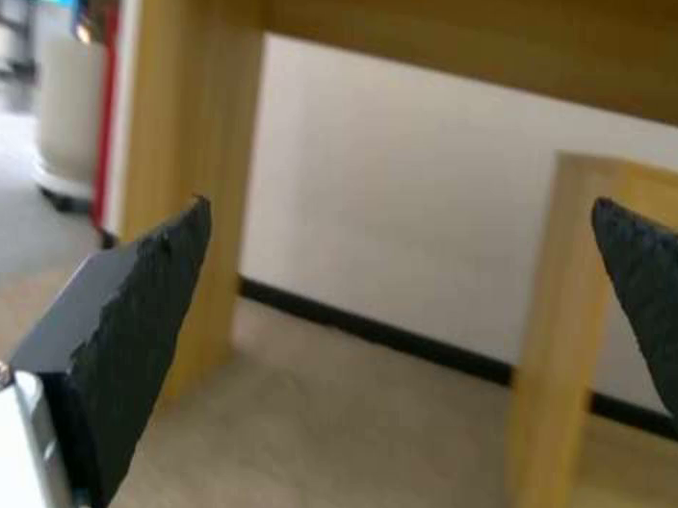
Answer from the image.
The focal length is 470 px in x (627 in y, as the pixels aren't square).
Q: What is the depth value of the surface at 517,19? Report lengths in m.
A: 0.88 m
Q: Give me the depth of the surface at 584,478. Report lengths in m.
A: 0.78 m
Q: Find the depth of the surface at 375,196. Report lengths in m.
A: 1.33 m
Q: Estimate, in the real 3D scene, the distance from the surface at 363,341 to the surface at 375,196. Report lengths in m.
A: 0.33 m
